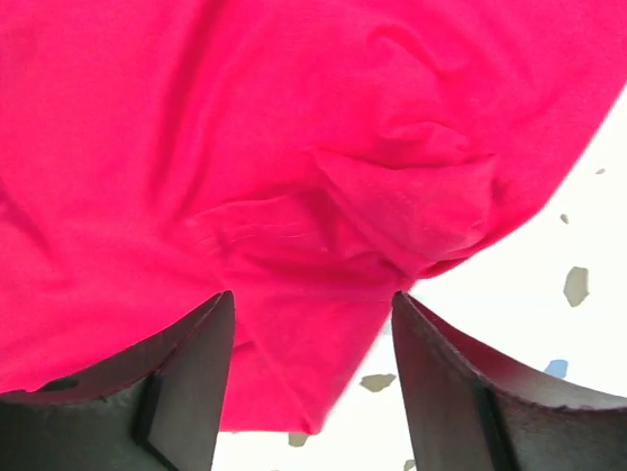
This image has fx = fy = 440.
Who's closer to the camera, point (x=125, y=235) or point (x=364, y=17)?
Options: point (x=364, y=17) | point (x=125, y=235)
point (x=364, y=17)
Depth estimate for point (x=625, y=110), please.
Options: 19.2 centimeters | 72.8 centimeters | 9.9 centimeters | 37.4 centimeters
19.2 centimeters
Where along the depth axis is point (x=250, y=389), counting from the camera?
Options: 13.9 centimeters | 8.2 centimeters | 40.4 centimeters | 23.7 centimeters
23.7 centimeters
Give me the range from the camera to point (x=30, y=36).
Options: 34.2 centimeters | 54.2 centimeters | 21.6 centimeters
21.6 centimeters
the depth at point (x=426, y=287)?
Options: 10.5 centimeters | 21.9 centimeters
21.9 centimeters
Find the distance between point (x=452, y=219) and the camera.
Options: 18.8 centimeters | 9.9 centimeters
18.8 centimeters
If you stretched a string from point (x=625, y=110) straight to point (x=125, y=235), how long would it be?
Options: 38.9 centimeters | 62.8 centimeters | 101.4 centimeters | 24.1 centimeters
24.1 centimeters
